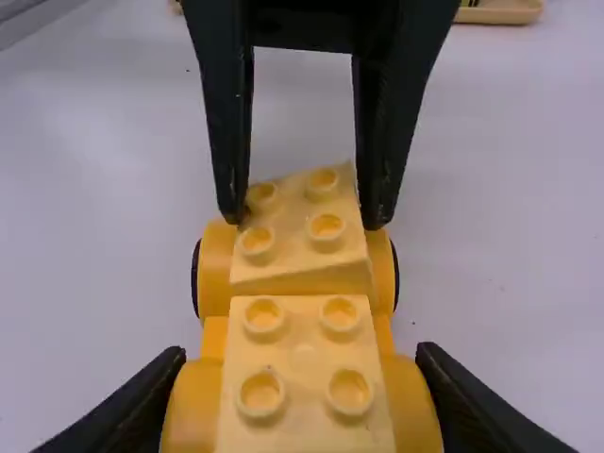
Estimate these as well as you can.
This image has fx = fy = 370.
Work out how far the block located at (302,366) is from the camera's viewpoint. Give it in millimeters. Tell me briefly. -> Roughly 73 mm from the viewpoint.
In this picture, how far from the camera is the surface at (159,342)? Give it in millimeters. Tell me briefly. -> Close to 121 mm.
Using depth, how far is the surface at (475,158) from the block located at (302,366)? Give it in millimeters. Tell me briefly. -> 168 mm or so.
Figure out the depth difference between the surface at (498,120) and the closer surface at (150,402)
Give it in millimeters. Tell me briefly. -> Roughly 156 mm farther from the camera.
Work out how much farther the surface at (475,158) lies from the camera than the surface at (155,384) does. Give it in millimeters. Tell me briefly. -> The surface at (475,158) sits 123 mm further back.
